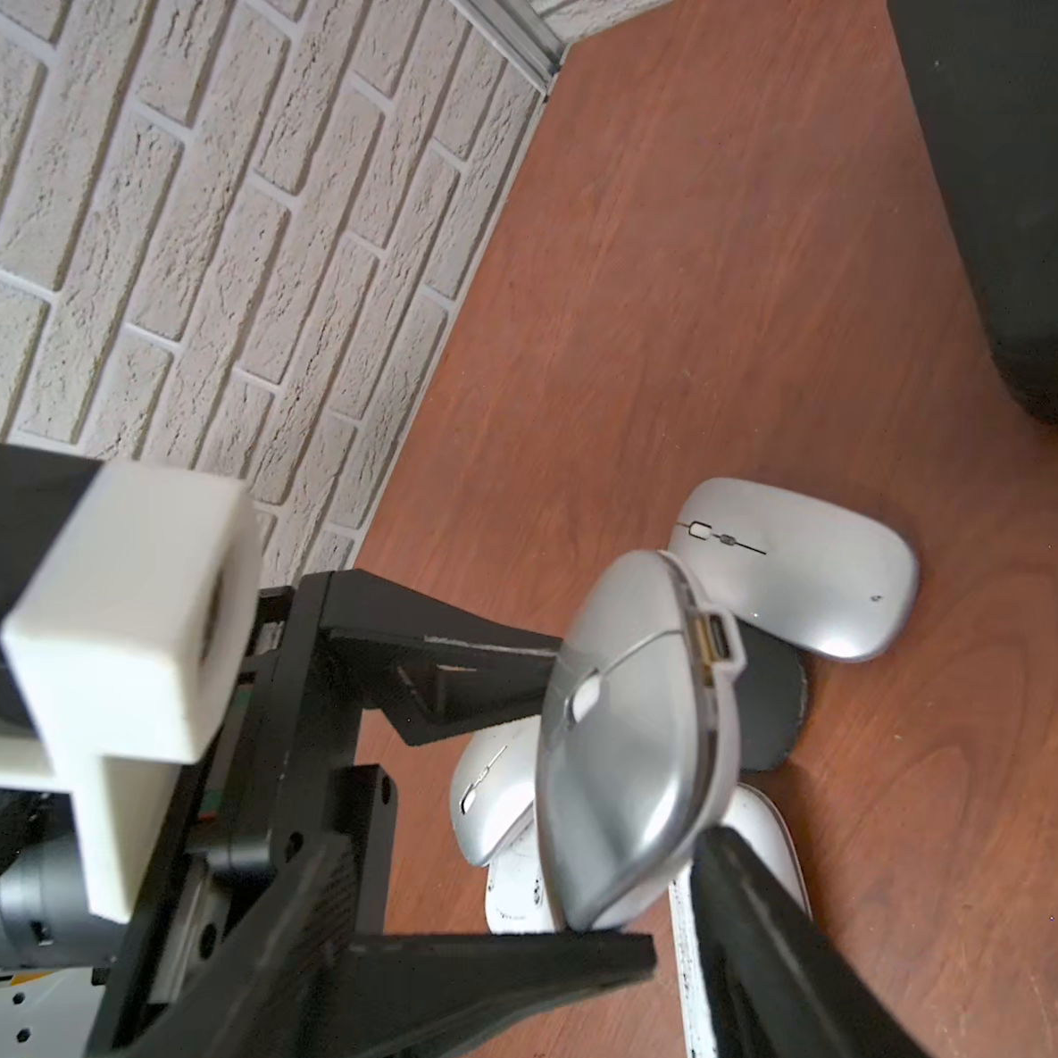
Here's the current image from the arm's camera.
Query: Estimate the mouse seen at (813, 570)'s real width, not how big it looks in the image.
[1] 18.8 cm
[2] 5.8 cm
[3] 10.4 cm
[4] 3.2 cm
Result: [2] 5.8 cm
